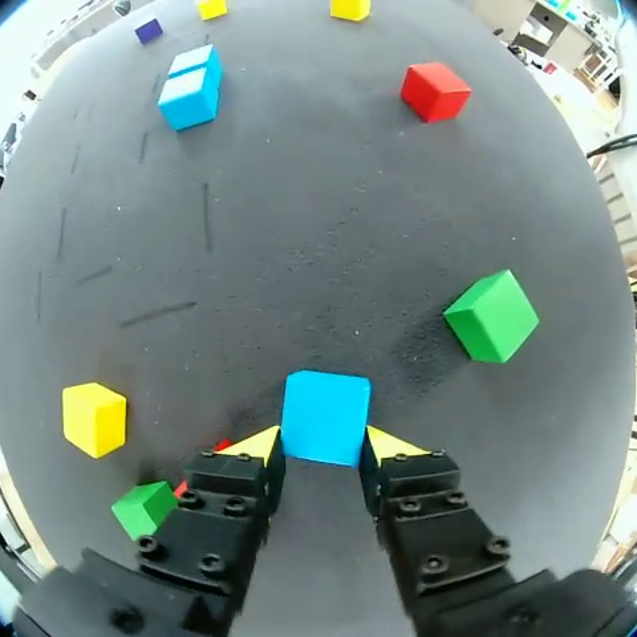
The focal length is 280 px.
**Question:** If I nudge the blue cube seen at (325, 405) away from the yellow cube seen at (92, 408), which way does it travel in the photo, left or right?
**Answer:** right

**Question:** Panning which way, right or left, would bring the green cube seen at (493, 317) through the centre of the view before it exits?
**Answer:** right

**Question:** Is it wrong to say that the green cube seen at (493, 317) sits right of the yellow cube seen at (92, 408) from the camera's point of view?
**Answer:** no

